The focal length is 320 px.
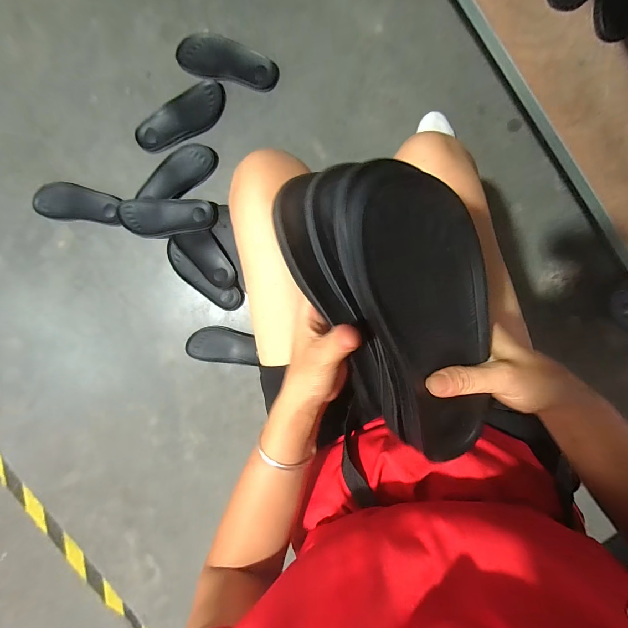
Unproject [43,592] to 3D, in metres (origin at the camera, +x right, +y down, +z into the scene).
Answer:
(-0.823, 0.847, 0.979)

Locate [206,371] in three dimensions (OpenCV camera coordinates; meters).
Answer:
(-0.284, 0.152, 0.846)

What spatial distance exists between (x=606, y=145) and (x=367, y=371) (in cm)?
68.2

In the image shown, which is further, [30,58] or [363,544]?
[30,58]

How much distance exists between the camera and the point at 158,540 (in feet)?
3.040

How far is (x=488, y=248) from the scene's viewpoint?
0.355 meters

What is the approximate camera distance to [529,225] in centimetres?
75.2

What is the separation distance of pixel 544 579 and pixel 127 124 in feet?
3.385

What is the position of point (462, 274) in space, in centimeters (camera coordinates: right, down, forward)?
(10.8, -2.8, 23.3)

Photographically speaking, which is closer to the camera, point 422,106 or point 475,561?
point 475,561

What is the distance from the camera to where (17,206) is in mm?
800

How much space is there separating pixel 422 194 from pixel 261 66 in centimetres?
74.9

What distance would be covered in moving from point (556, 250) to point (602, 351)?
0.281 m

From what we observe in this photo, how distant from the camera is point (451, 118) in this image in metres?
0.760

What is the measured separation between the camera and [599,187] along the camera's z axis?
23.46 inches

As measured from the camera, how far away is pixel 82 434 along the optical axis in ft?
2.836

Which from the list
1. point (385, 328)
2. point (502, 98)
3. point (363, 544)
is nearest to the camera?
point (385, 328)

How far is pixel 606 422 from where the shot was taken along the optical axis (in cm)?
26.2

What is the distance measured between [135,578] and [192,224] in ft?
3.345

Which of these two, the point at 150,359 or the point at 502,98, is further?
the point at 150,359

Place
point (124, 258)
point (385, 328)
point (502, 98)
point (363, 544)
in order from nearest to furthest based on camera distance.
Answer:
point (385, 328), point (363, 544), point (502, 98), point (124, 258)

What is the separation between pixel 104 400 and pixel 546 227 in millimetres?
1187

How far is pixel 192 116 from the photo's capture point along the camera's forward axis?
2.483 ft
